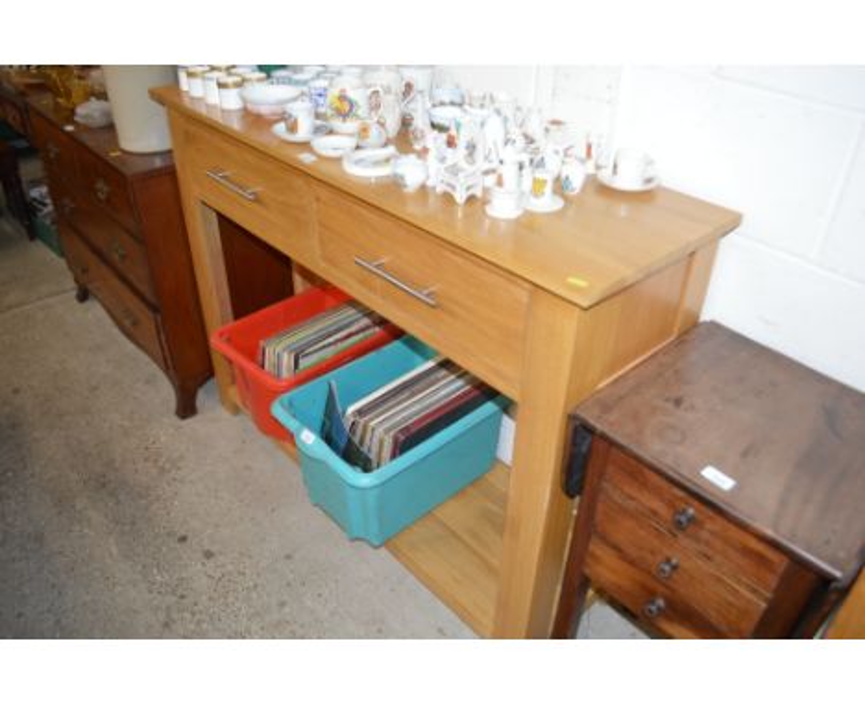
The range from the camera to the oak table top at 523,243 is 176.0 cm.
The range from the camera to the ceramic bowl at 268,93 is 218.5 cm.
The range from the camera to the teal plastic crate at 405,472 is 226.7 cm.
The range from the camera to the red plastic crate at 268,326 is 270.4 cm.
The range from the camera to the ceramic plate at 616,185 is 193.4 cm.
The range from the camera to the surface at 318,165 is 199.0 cm.
